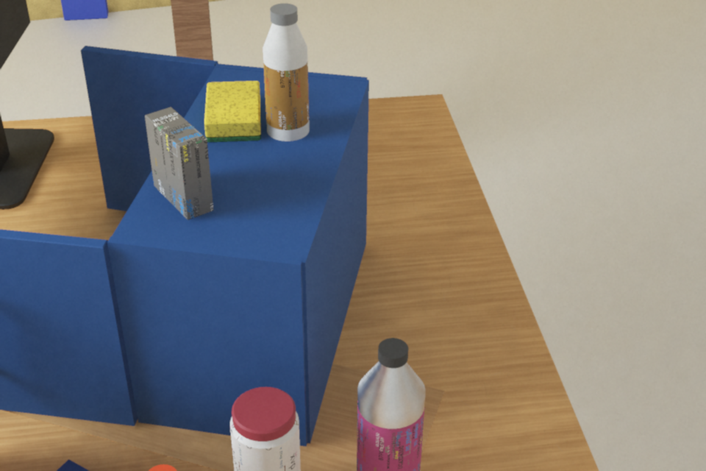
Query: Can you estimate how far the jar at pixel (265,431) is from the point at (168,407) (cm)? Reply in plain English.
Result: The distance from the point at (168,407) to the jar at pixel (265,431) is 21.7 cm.
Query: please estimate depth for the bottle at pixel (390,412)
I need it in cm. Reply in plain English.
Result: Seen from the camera, the bottle at pixel (390,412) lies at a depth of 102.6 cm.
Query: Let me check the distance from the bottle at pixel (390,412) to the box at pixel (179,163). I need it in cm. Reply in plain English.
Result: The Euclidean distance from the bottle at pixel (390,412) to the box at pixel (179,163) measures 32.7 cm.
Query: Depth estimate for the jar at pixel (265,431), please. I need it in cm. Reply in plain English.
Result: The jar at pixel (265,431) appears at a camera distance of 99.6 cm.
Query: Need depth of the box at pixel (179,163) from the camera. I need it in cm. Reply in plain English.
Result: The distance between the lens and the box at pixel (179,163) is 103.1 cm.
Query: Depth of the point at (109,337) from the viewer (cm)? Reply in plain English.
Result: The point at (109,337) has a depth from the camera of 110.8 cm.
